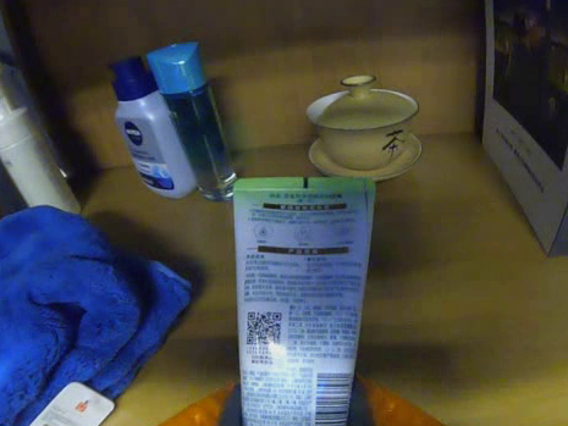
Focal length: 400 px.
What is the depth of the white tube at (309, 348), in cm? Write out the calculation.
Actual size ≈ 3.6 cm
Endpoints: (240, 348), (358, 348)
Size in the image = 358 − 240 = 118 px
Distance = focal length × actual size ÷ size in the image = 400 × 3.6 ÷ 118 = 12.2 cm
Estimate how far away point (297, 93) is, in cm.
35.3
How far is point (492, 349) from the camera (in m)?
0.180
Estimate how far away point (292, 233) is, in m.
0.108
